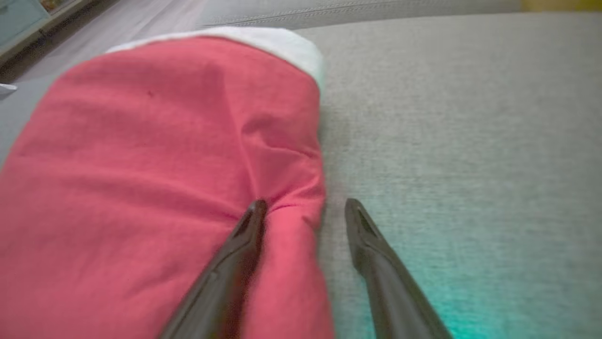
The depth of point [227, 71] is 9.7 cm.
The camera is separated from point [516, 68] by 14.8 cm.
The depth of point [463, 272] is 8.5 cm.
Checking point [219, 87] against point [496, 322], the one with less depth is point [496, 322].
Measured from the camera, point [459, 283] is 8.3 cm away.
